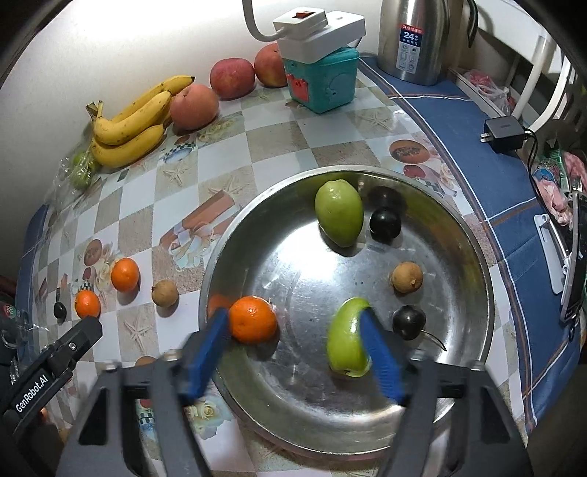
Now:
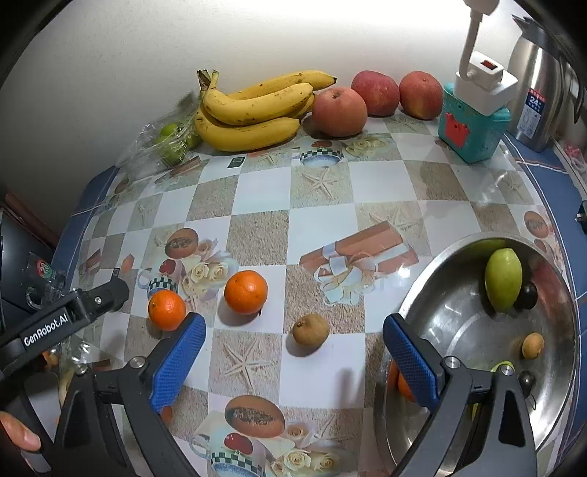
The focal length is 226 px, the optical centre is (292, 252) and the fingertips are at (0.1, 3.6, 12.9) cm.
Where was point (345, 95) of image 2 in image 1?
[190, 92]
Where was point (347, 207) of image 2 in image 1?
[192, 188]
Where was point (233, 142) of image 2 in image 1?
[118, 159]
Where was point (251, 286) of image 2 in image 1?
[124, 269]
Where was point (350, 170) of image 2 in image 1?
[199, 156]
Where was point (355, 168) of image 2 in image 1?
[203, 153]
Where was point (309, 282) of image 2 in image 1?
[166, 256]
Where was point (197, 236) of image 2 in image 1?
[101, 244]
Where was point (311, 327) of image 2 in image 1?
[158, 289]
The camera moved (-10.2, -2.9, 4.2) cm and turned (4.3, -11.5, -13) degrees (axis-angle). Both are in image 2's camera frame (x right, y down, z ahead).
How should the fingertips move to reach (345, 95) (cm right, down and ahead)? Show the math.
In image 1: (190, 92)
Lens distortion: too large to triangulate
Depth by eye ≈ 21.9 cm
Right of the camera ≈ 6.4 cm
Down from the camera ≈ -19.0 cm
From the fingertips = (right, down, depth) − fingertips = (6.4, -19.0, 21.9) − (0.1, 3.6, 12.9) = (6.3, -22.6, 9.0) cm
Between the fingers? no
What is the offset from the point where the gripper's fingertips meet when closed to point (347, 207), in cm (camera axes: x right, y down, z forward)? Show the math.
In image 1: (192, 188)
Lens distortion: too large to triangulate
Depth by eye ≈ 21.4 cm
Right of the camera ≈ 5.4 cm
Down from the camera ≈ -4.4 cm
From the fingertips = (right, down, depth) − fingertips = (5.4, -4.4, 21.4) − (0.1, 3.6, 12.9) = (5.3, -8.0, 8.5) cm
Between the fingers? no
